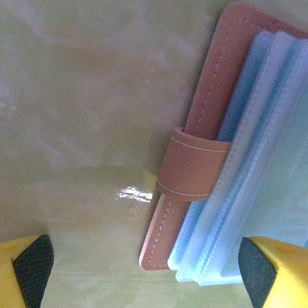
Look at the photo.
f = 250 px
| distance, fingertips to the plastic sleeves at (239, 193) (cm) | 3.7 |
